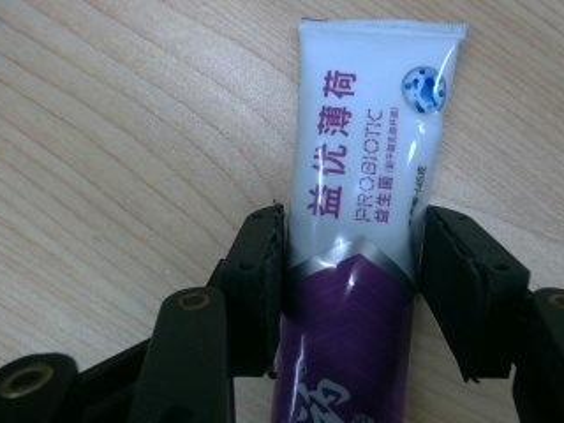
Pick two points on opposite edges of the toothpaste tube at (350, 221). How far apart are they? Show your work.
Physical span ~ 3.0 cm
Opposite edges: (290, 217), (421, 226)
Span in pixels = sqrt((421 - 290)**2 + (226 - 217)**2) = 131 px
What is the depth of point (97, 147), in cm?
11.7
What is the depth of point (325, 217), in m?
0.082
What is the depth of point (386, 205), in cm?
9.5
